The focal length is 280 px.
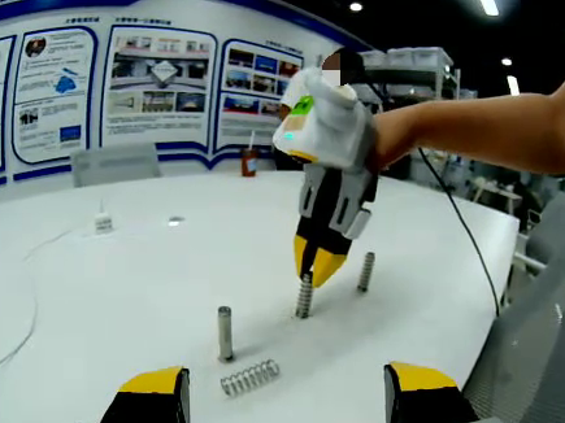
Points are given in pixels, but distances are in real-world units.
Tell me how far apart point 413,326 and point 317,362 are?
0.146m

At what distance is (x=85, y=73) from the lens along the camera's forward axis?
1.461m

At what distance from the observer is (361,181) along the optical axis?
24.2 centimetres

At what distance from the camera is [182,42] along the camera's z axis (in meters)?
1.852

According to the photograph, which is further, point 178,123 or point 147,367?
point 178,123

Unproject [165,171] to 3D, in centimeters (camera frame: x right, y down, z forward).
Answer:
(-96.4, -34.6, 212.7)

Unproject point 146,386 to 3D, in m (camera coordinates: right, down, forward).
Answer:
(-0.047, 0.058, 0.071)

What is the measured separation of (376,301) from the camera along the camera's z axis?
350 millimetres

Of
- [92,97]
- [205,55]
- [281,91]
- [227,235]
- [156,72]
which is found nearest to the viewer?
[227,235]

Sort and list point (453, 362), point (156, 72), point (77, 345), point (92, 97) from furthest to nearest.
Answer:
point (156, 72) → point (92, 97) → point (453, 362) → point (77, 345)

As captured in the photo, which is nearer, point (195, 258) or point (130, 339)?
point (130, 339)

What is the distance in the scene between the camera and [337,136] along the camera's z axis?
8.52 inches

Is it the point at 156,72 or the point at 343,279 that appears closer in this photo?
the point at 343,279

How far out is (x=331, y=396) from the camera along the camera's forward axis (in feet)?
0.642

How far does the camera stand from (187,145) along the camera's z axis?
7.187 feet

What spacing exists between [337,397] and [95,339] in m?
0.248

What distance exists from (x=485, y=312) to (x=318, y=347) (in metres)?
0.294

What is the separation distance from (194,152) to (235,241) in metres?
1.950

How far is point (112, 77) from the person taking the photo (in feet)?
5.295

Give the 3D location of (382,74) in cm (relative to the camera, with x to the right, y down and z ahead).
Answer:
(100.1, -141.2, 241.7)

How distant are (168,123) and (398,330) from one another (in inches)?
87.24

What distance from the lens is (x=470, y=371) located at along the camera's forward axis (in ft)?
0.709

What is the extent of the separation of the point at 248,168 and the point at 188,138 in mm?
1266
